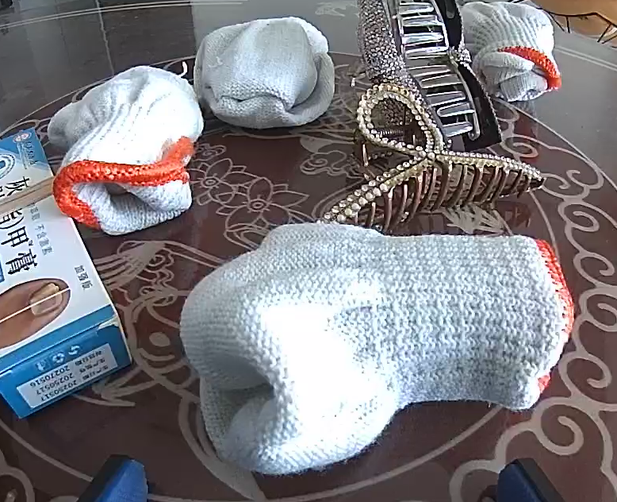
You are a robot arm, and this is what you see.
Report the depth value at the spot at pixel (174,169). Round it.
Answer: Along the camera's viewing axis, the spot at pixel (174,169) is 6 in out.
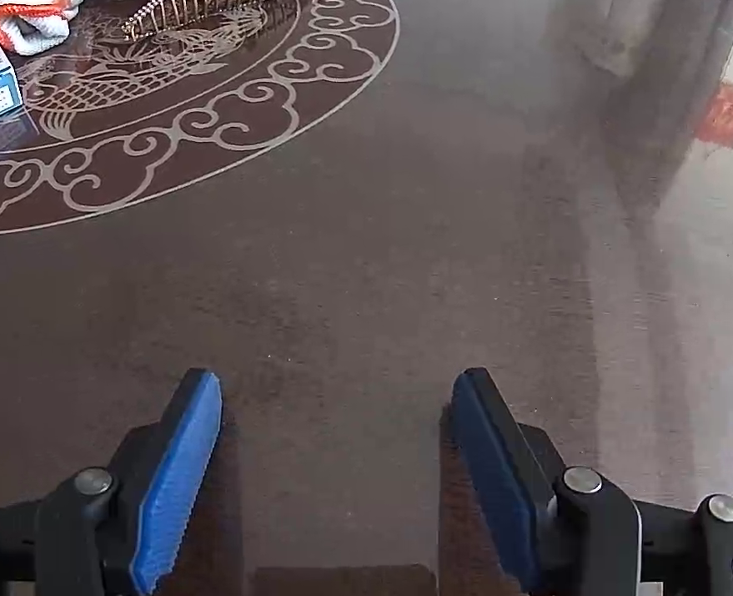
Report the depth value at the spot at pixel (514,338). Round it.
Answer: Along the camera's viewing axis, the spot at pixel (514,338) is 5 in out.
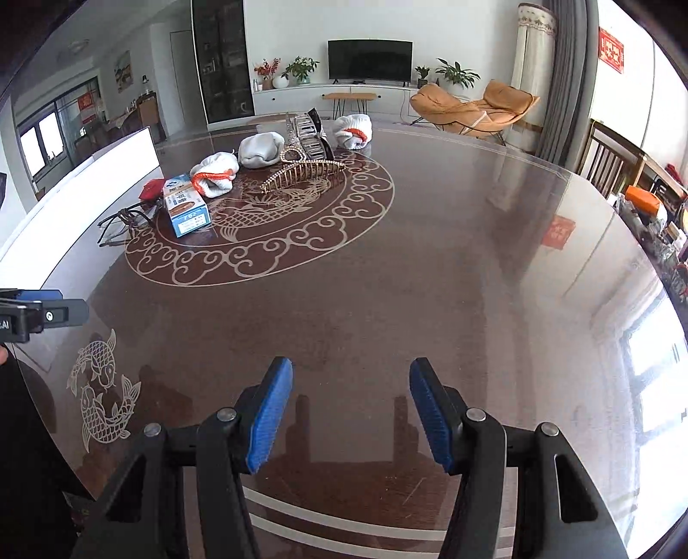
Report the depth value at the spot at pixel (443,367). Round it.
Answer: Along the camera's viewing axis, the spot at pixel (443,367) is 5 in out.
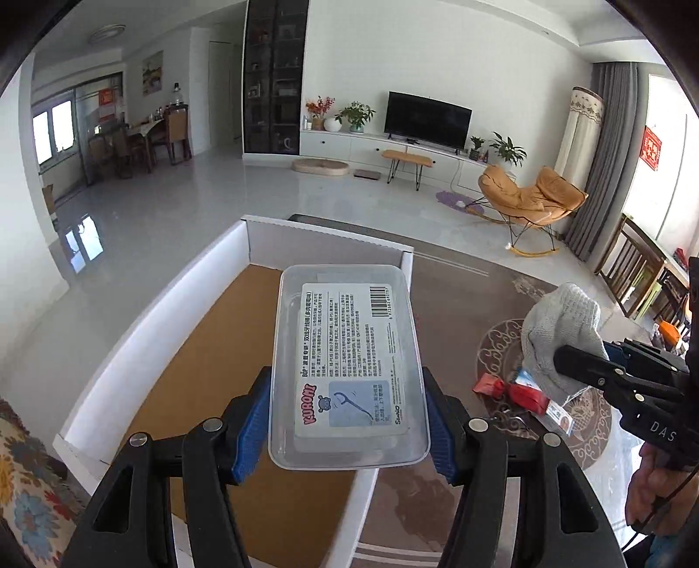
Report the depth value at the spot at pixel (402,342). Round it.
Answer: Along the camera's viewing axis, the spot at pixel (402,342) is 4 in out.
